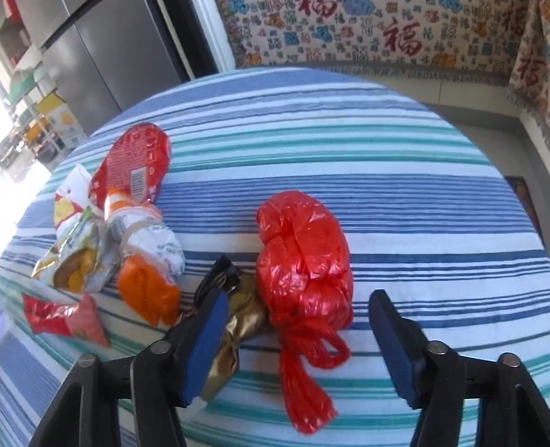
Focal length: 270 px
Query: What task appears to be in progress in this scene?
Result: It appears that one of the wrapped items on the table is about to be picked up.
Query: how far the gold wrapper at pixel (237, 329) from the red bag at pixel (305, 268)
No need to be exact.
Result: 4 centimeters.
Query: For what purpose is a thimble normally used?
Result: A thimble is used to protect the finger while sewing.
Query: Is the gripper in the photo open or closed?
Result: The gripper is open.
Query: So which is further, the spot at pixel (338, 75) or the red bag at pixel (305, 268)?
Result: The spot at pixel (338, 75).
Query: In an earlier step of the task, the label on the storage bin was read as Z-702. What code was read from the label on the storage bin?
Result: The code read from the label was Z-702.
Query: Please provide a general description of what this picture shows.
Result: The picture shows a knotted red plastic bag and several colourful wrappers and packets on a round table with a blue, white and green striped surface, with two dark gripper fingers in the foreground.
